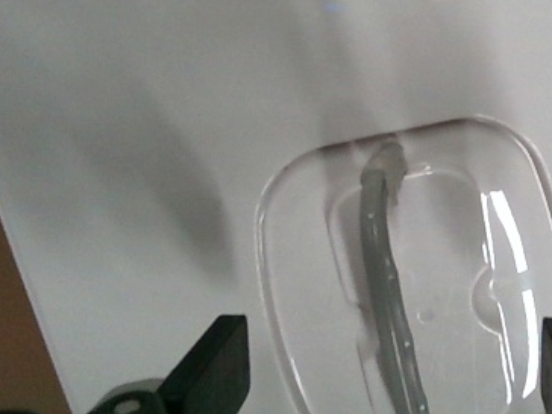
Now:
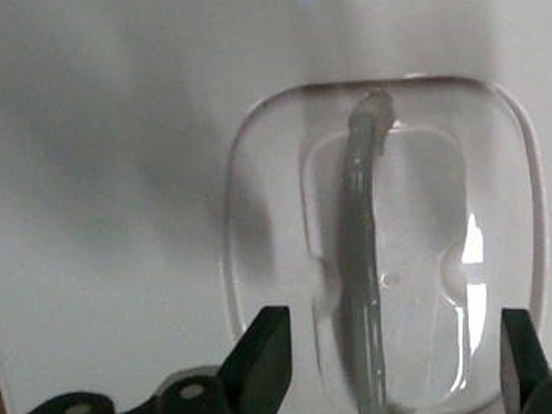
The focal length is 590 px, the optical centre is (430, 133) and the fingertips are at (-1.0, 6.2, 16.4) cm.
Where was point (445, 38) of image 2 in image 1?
[446, 83]
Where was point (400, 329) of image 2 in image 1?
[442, 361]
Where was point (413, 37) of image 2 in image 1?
[415, 86]
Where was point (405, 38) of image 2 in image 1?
[408, 89]
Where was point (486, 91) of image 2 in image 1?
[492, 128]
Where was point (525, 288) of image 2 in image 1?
out of view
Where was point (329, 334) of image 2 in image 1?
[376, 373]
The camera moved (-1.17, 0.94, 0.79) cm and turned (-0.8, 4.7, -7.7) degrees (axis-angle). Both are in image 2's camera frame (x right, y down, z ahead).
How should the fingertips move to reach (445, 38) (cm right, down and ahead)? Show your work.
In image 1: (446, 83)
Lens distortion: small
Without the rotation = (446, 83) rotated by (0.8, -4.7, 7.7) degrees = (405, 74)
Disparity in x = 405 − 445 = -40 px
Pixels from centre = 405 − 430 = -25 px
Depth = (focal length × move right − pixels from centre × move ahead) ÷ disparity = (590 × (-1.17) − (-25) × 0.79) ÷ (-40) = (-690.3 − (-19.75)) ÷ (-40) = -670.55 ÷ (-40) = 16.8 cm
Right of the camera = (x − centre x) × depth ÷ focal length = (445 − 430) × 16.8 ÷ 590 = 0.4 cm
Down from the camera = (y − centre y) × depth ÷ focal length = (38 − 133) × 16.8 ÷ 590 = -2.7 cm
Offset = (right, down, depth) − fingertips = (0.4, -2.7, 16.8) − (-1.0, 6.2, 16.4) = (1.4, -8.9, 0.4) cm
Is that point where the fingertips would close? no
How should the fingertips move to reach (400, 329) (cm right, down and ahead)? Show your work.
In image 1: (442, 361)
Lens distortion: small
Without the rotation = (442, 361) rotated by (0.8, -4.7, 7.7) degrees = (364, 349)
Disparity in x = 364 − 400 = -36 px
Pixels from centre = 364 − 430 = -66 px
Depth = (focal length × move right − pixels from centre × move ahead) ÷ disparity = (590 × (-1.17) − (-66) × 0.79) ÷ (-36) = (-690.3 − (-52.14)) ÷ (-36) = -638.16 ÷ (-36) = 17.7 cm
Right of the camera = (x − centre x) × depth ÷ focal length = (400 − 430) × 17.7 ÷ 590 = -0.9 cm
Down from the camera = (y − centre y) × depth ÷ focal length = (329 − 133) × 17.7 ÷ 590 = 5.9 cm
Offset = (right, down, depth) − fingertips = (-0.9, 5.9, 17.7) − (-1.0, 6.2, 16.4) = (0.1, -0.3, 1.3) cm
Is that point where the fingertips would close? maybe
